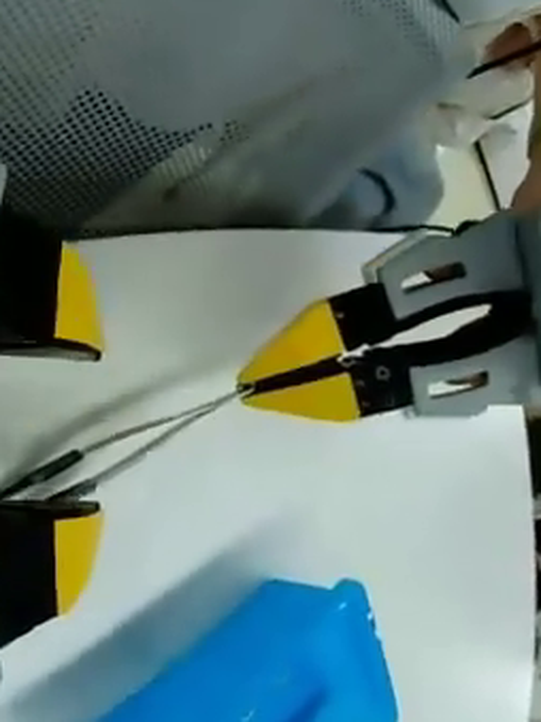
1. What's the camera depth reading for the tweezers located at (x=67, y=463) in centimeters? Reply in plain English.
The tweezers located at (x=67, y=463) lies at roughly 15.4 cm from the camera.
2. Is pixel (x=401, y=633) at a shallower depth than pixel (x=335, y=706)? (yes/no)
No.
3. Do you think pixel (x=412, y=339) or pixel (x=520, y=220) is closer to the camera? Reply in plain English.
The nearer to the camera, of pixel (x=412, y=339) and pixel (x=520, y=220), is pixel (x=520, y=220).
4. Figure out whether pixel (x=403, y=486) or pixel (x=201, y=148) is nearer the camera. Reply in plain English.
Of pixel (x=403, y=486) and pixel (x=201, y=148), the one nearer the lens is pixel (x=201, y=148).
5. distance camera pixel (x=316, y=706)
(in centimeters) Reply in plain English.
In camera coordinates, pixel (x=316, y=706) has a depth of 21.1 cm.
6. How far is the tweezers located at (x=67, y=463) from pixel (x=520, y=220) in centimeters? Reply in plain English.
The distance from the tweezers located at (x=67, y=463) to pixel (x=520, y=220) is 19.8 cm.
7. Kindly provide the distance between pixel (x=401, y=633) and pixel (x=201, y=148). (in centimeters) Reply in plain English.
Measured point to point, pixel (x=401, y=633) and pixel (x=201, y=148) are 36.6 cm apart.
